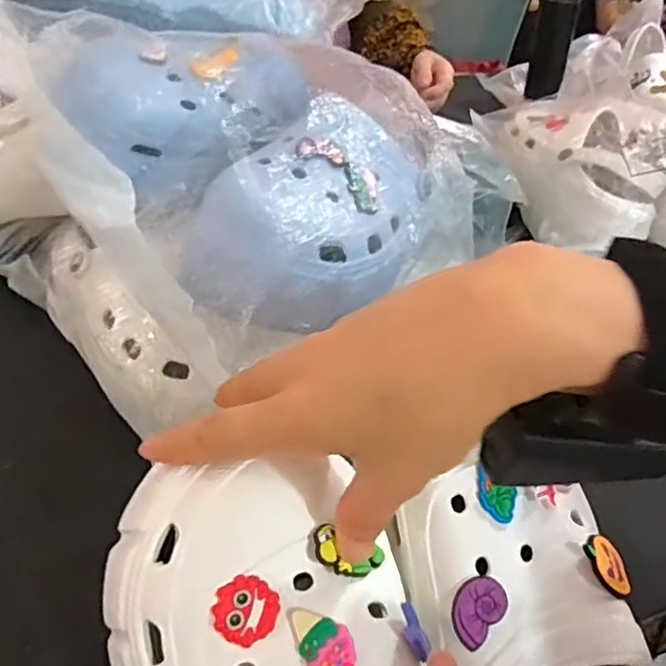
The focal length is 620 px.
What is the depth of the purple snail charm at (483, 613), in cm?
25.9
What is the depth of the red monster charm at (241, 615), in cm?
23.4
